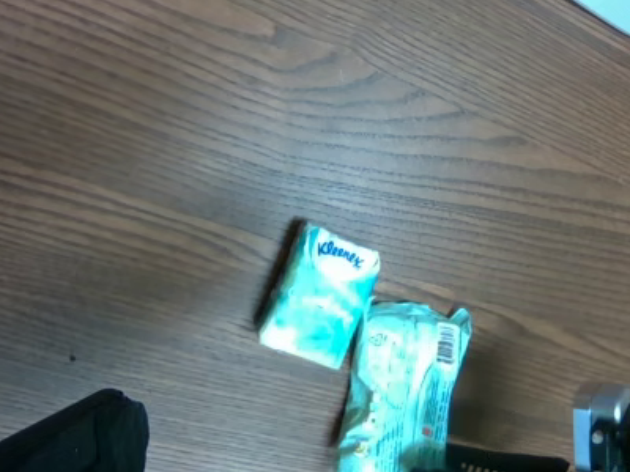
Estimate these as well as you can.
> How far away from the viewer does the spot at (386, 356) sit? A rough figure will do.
32 centimetres.
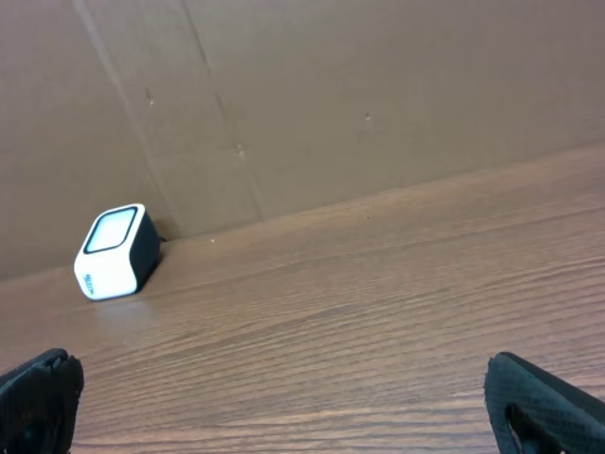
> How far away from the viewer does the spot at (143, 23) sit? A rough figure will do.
54 centimetres.
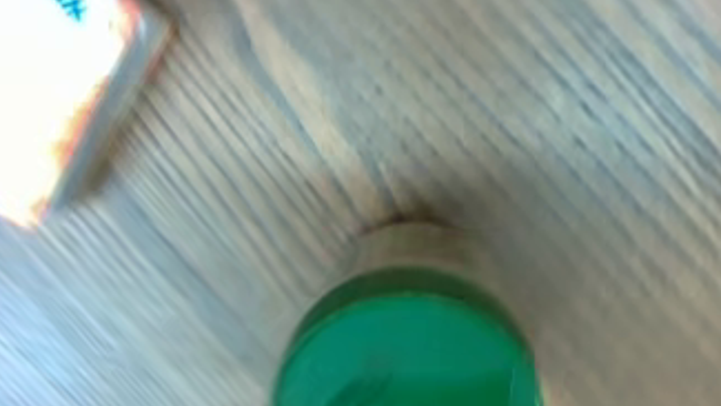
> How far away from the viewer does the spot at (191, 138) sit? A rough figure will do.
25 centimetres.
